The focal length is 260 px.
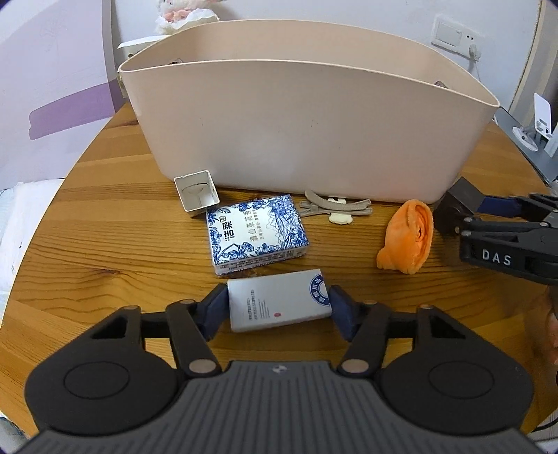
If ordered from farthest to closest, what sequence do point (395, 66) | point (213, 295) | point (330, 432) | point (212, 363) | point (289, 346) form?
point (395, 66)
point (289, 346)
point (213, 295)
point (212, 363)
point (330, 432)

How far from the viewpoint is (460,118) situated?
128 millimetres

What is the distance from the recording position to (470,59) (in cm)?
46.3

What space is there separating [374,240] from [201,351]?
0.533ft

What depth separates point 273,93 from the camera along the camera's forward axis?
13.4cm

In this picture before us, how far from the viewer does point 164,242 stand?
0.190 meters

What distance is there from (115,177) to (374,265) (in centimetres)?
26.8

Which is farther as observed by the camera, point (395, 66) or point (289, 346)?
point (395, 66)

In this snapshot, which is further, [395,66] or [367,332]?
[395,66]

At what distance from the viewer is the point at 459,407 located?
37 millimetres

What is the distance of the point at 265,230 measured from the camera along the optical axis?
171mm

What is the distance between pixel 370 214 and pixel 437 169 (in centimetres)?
6.9

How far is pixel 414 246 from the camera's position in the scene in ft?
0.523

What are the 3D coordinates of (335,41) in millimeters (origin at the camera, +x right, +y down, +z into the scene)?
(68, -229, 256)

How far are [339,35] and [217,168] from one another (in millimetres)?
231

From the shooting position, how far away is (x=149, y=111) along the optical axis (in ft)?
0.500

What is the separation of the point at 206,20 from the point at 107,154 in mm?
315

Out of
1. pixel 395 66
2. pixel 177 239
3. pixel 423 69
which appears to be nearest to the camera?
pixel 177 239

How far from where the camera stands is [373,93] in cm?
12.5

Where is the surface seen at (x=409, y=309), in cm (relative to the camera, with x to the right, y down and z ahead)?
(9.0, 5.7, 16.0)

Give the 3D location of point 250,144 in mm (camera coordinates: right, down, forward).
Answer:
(-21, -56, 170)

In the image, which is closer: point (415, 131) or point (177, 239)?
point (415, 131)

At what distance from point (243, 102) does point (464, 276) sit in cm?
21.2
